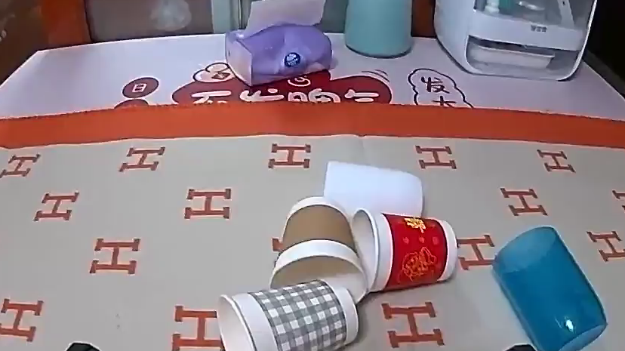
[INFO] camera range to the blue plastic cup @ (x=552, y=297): 0.327 metres
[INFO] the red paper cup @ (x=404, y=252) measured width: 0.056 metres
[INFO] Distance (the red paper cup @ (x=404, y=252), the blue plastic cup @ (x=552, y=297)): 0.128 metres
